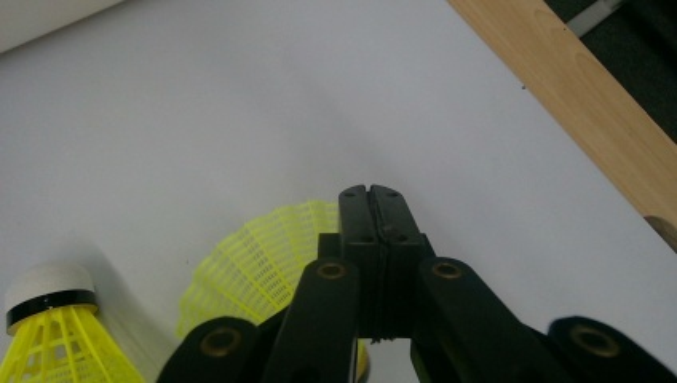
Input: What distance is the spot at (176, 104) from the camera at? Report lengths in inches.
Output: 6.9
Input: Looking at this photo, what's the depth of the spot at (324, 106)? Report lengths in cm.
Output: 19.2
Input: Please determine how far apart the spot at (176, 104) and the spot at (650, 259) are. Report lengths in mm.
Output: 292
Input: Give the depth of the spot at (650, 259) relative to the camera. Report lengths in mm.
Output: 214
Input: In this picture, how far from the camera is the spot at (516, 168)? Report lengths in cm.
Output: 20.9
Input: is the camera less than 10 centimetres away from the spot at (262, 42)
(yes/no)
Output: No.
